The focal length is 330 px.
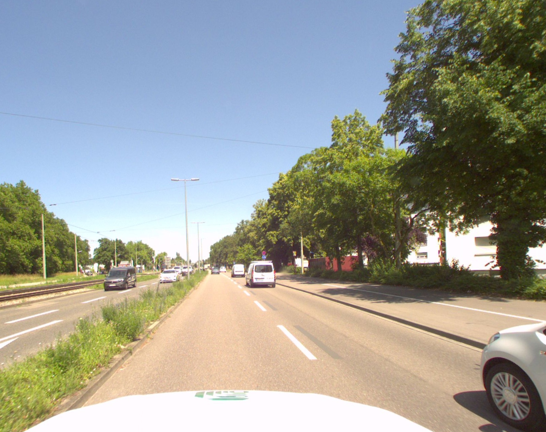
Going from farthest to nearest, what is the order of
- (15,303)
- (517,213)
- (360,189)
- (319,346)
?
(360,189), (15,303), (517,213), (319,346)

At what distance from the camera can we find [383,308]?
34.9 feet

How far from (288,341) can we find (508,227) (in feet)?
34.5

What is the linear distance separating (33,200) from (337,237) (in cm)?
7201

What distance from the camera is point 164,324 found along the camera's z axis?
8.17 m

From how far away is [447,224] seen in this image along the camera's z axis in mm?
23404

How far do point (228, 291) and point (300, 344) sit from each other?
43.6ft

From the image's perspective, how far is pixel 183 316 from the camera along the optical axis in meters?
9.63

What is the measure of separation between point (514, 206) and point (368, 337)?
27.9 ft

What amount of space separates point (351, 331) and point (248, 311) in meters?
4.12

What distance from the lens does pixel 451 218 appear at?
22.3 metres

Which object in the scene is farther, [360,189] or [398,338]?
[360,189]

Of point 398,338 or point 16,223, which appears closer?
point 398,338

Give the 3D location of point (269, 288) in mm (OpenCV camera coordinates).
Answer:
(-296, 4761, 21970)

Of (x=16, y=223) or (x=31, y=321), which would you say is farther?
(x=16, y=223)

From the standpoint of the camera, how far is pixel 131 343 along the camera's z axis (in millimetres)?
5531

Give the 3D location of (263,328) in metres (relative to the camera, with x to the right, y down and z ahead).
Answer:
(-0.26, 2.70, 7.88)

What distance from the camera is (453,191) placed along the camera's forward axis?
15940mm

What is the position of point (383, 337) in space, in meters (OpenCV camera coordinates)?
(2.22, 2.49, 7.01)

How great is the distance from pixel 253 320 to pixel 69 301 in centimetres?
1297

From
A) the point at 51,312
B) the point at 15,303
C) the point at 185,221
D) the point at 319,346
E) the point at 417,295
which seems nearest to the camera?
the point at 319,346

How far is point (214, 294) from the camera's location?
17720 millimetres

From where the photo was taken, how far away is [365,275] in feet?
76.8
